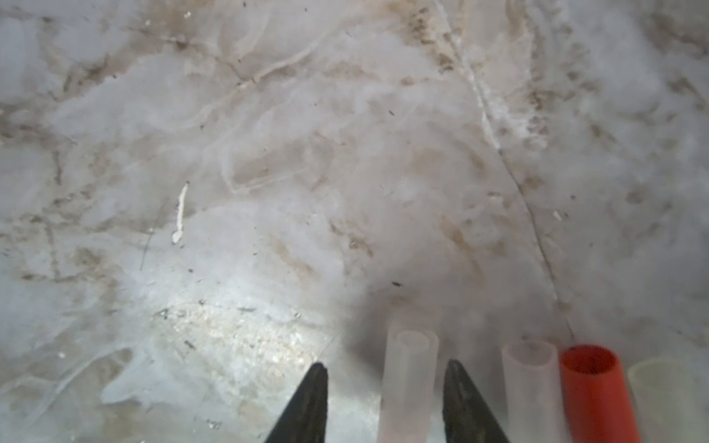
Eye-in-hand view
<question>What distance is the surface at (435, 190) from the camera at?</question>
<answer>Around 102mm</answer>
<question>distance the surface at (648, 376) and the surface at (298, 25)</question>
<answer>Around 145mm</answer>
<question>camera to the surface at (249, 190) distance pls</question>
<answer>Around 113mm</answer>
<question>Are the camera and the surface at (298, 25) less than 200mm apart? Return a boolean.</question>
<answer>True</answer>
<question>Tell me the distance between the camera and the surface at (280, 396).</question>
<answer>Around 121mm</answer>
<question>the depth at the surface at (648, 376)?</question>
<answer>Around 98mm</answer>
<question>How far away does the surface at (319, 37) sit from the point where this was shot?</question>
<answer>Around 102mm</answer>
